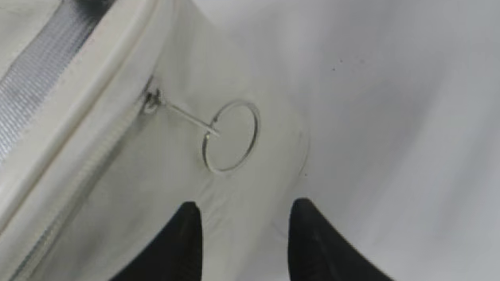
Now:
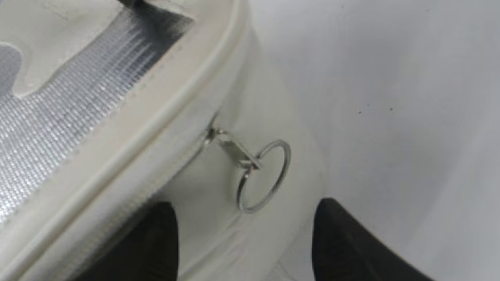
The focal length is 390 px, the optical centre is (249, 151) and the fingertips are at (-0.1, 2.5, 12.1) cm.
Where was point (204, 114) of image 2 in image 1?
[136, 79]
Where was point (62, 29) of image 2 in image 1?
[16, 24]
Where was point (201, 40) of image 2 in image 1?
[125, 9]
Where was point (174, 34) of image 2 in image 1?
[104, 10]
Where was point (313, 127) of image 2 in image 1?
[288, 89]
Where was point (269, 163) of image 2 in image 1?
[232, 124]
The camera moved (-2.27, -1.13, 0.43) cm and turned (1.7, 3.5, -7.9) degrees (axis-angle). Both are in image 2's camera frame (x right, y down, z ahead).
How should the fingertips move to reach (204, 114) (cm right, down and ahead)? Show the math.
Match in image 1: (136, 79)
Lens distortion: small
With the camera's turn undone = (136, 79) rotated by (-1.7, -3.5, 7.9) degrees = (121, 73)
Parallax in x = 121 − 204 = -83 px
Pixels from centre = 121 − 249 = -128 px
Depth = (focal length × move right − pixels from centre × move ahead) / parallax = (390 × (-2.27) − (-128) × 0.43) / (-83) = (-885.3 − (-55.04)) / (-83) = -830.26 / (-83) = 10.0 cm
Right of the camera = (x − centre x) × depth / focal length = (204 − 249) × 10.0 / 390 = -1.2 cm
Down from the camera = (y − centre y) × depth / focal length = (114 − 151) × 10.0 / 390 = -0.9 cm
Offset = (right, down, depth) − fingertips = (-1.2, -0.9, 10.0) − (-0.1, 2.5, 12.1) = (-1.1, -3.4, -2.1) cm
Would closing now pinch that exact spot? no
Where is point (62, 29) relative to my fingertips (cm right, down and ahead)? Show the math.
Match in image 1: (16, 24)
Lens distortion: small
With the camera's turn undone = (16, 24) rotated by (-1.7, -3.5, 7.9) degrees = (5, -1)
Parallax in x = 5 − 62 = -57 px
Pixels from centre = 5 − 249 = -244 px
Depth = (focal length × move right − pixels from centre × move ahead) / parallax = (390 × (-2.27) − (-244) × 0.43) / (-57) = (-885.3 − (-104.92)) / (-57) = -780.38 / (-57) = 13.7 cm
Right of the camera = (x − centre x) × depth / focal length = (62 − 249) × 13.7 / 390 = -6.6 cm
Down from the camera = (y − centre y) × depth / focal length = (29 − 151) × 13.7 / 390 = -4.3 cm
Offset = (right, down, depth) − fingertips = (-6.6, -4.3, 13.7) − (-0.1, 2.5, 12.1) = (-6.5, -6.8, 1.6) cm
Would closing now pinch that exact spot? no
